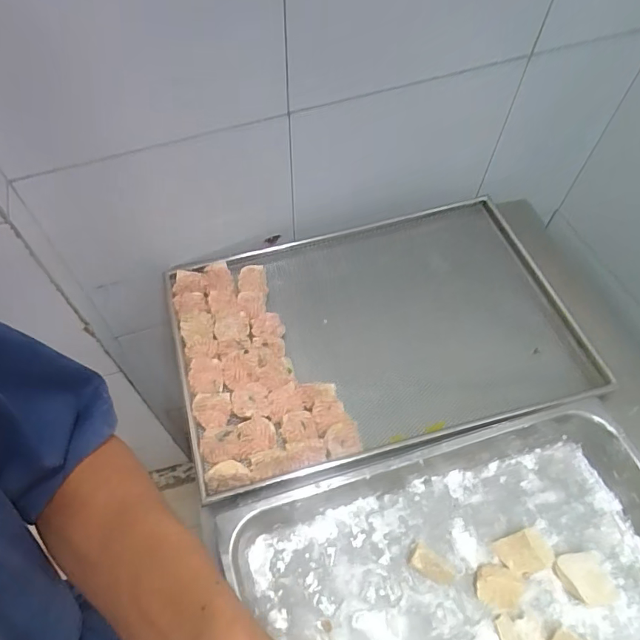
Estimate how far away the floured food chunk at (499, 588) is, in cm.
54.4
